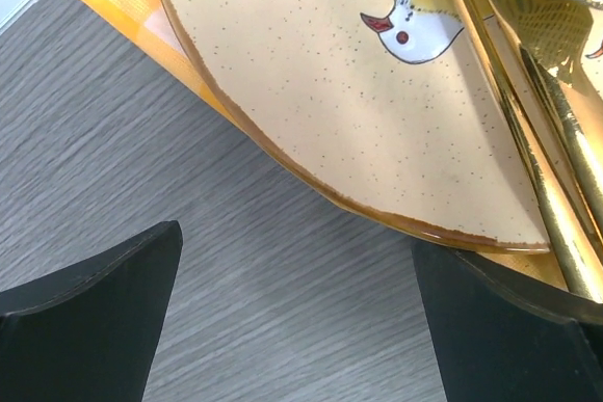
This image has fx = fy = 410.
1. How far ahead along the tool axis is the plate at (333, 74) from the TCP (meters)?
0.010 m
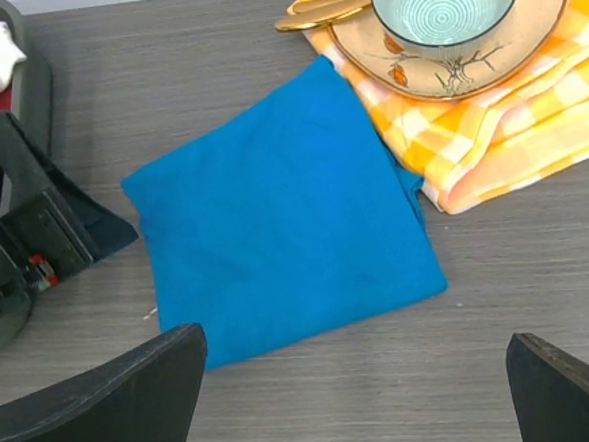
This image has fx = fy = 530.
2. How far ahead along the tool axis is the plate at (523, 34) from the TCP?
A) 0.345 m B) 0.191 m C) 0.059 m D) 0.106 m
A) 0.345 m
